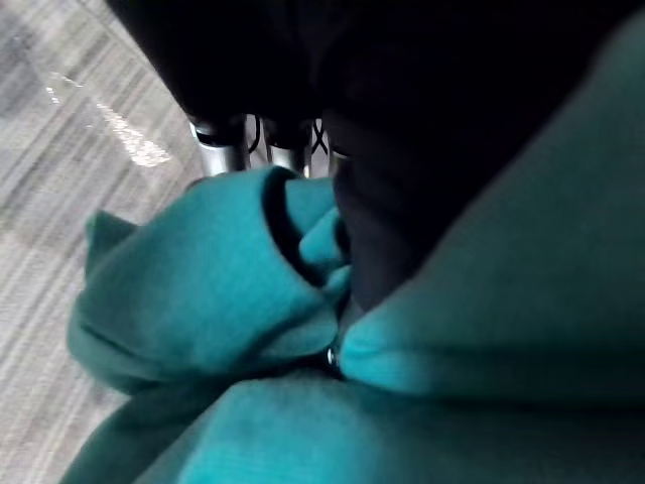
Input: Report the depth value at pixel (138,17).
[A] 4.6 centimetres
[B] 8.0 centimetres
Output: [B]
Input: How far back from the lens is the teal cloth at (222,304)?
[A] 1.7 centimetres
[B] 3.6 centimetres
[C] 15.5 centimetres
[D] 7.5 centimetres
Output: [D]
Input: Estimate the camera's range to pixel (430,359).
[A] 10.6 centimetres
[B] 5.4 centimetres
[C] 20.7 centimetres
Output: [B]
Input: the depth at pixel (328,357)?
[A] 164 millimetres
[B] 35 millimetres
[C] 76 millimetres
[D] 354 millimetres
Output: [C]
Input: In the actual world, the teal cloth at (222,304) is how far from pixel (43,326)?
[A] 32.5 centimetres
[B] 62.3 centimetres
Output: [B]
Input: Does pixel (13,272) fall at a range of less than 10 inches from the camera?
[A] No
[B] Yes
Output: [A]
